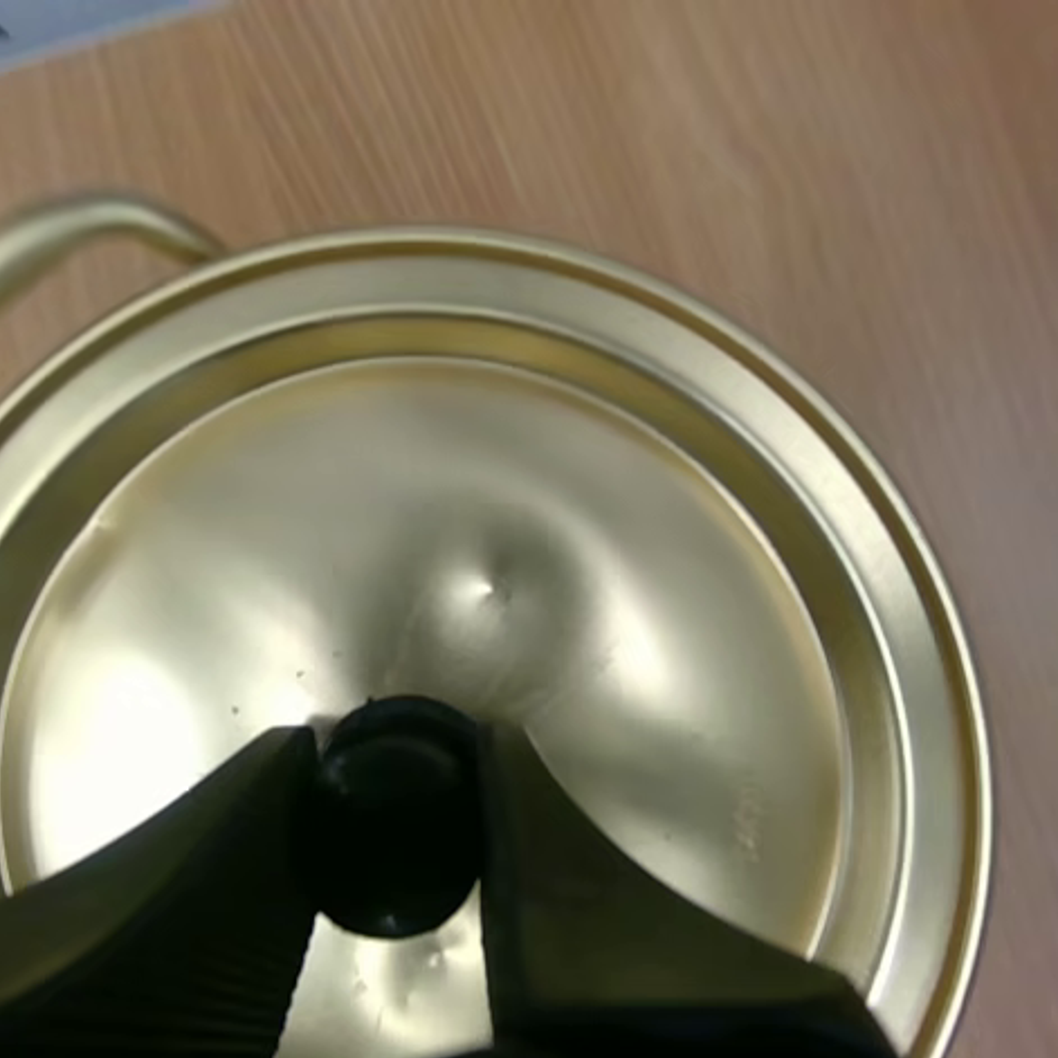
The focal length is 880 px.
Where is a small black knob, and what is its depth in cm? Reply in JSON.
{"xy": [396, 791], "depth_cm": 11.5}
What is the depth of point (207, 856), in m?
0.09
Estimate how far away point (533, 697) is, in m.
0.14
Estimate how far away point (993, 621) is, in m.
0.20
